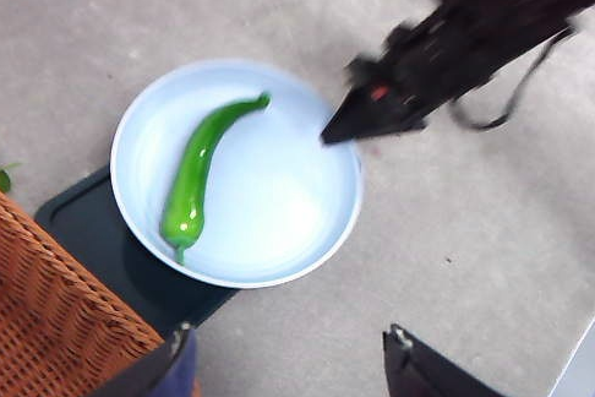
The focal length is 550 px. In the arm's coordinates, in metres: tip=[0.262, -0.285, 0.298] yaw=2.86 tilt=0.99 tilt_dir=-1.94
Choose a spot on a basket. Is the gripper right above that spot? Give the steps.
Basket: pixel (9, 332)
Spot straight below the gripper: below the picture
Offset right in the picture ~ -0.164 m
Offset up in the picture ~ 0.116 m
Picture right, in the arm's axes = (cos(yaw), sin(yaw)) = (cos(2.86), sin(2.86)) = (-0.961, 0.278)
Picture up, in the arm's axes = (-sin(yaw), cos(yaw)) = (-0.278, -0.961)
Move = offset right * picture right + offset up * picture up = -0.164 * (-0.961, 0.278) + 0.116 * (-0.278, -0.961) = (0.125, -0.157) m
Goal = tip + move = (0.262, -0.285) + (0.125, -0.157) = (0.387, -0.442) m
Length of the move = sqrt(0.125**2 + (-0.157)**2) = 0.201 m
Lined up (within 0.02 m)? 0.201 >= 0.02, so no
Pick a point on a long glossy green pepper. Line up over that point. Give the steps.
Long glossy green pepper: pixel (183, 213)
Spot straight below the gripper: below the picture
Offset right in the picture ~ -0.054 m
Offset up in the picture ~ 0.207 m
Picture right, in the arm's axes = (cos(yaw), sin(yaw)) = (cos(2.86), sin(2.86)) = (-0.961, 0.278)
Picture up, in the arm's axes = (-sin(yaw), cos(yaw)) = (-0.278, -0.961)
Move = offset right * picture right + offset up * picture up = -0.054 * (-0.961, 0.278) + 0.207 * (-0.278, -0.961) = (-0.006, -0.214) m
Goal = tip + move = (0.262, -0.285) + (-0.006, -0.214) = (0.256, -0.499) m
Length of the move = sqrt((-0.006)**2 + (-0.214)**2) = 0.214 m
Lined up already (within 0.02 m)? 0.214 >= 0.02, so no
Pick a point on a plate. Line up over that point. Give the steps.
Plate: pixel (284, 191)
Spot straight below the gripper: below the picture
Offset right in the picture ~ 0.028 m
Offset up in the picture ~ 0.265 m
Picture right, in the arm's axes = (cos(yaw), sin(yaw)) = (cos(2.86), sin(2.86)) = (-0.961, 0.278)
Picture up, in the arm's axes = (-sin(yaw), cos(yaw)) = (-0.278, -0.961)
Move = offset right * picture right + offset up * picture up = 0.028 * (-0.961, 0.278) + 0.265 * (-0.278, -0.961) = (-0.101, -0.247) m
Goal = tip + move = (0.262, -0.285) + (-0.101, -0.247) = (0.161, -0.532) m
Length of the move = sqrt((-0.101)**2 + (-0.247)**2) = 0.267 m
Lined up already (within 0.02 m)? 0.267 >= 0.02, so no
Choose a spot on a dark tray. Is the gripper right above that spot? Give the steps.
Dark tray: pixel (82, 218)
Spot straight below the gripper: below the picture
Offset right in the picture ~ -0.137 m
Offset up in the picture ~ 0.222 m
Picture right, in the arm's axes = (cos(yaw), sin(yaw)) = (cos(2.86), sin(2.86)) = (-0.961, 0.278)
Picture up, in the arm's axes = (-sin(yaw), cos(yaw)) = (-0.278, -0.961)
Move = offset right * picture right + offset up * picture up = -0.137 * (-0.961, 0.278) + 0.222 * (-0.278, -0.961) = (0.070, -0.251) m
Goal = tip + move = (0.262, -0.285) + (0.070, -0.251) = (0.332, -0.536) m
Length of the move = sqrt(0.070**2 + (-0.251)**2) = 0.261 m
Lined up (within 0.02 m)? 0.261 >= 0.02, so no
